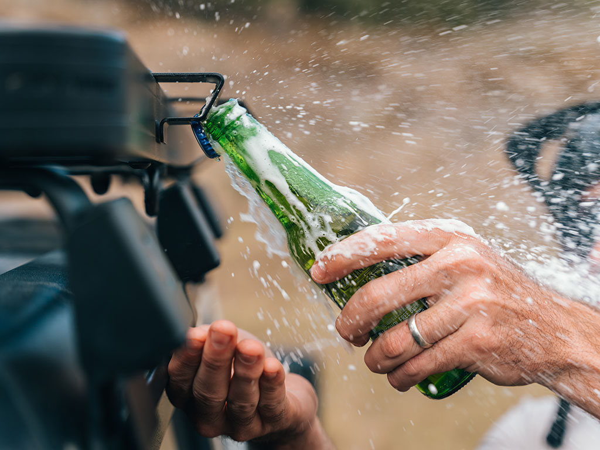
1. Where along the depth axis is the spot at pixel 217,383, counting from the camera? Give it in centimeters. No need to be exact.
29 centimeters
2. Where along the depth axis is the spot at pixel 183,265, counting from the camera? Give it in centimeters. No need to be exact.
33 centimeters
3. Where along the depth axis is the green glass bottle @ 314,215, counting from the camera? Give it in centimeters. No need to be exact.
35 centimeters
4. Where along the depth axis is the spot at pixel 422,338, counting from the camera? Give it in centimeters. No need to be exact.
30 centimeters
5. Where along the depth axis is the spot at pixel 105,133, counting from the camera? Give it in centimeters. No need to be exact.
19 centimeters
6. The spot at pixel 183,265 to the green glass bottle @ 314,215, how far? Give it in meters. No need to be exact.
0.08 meters
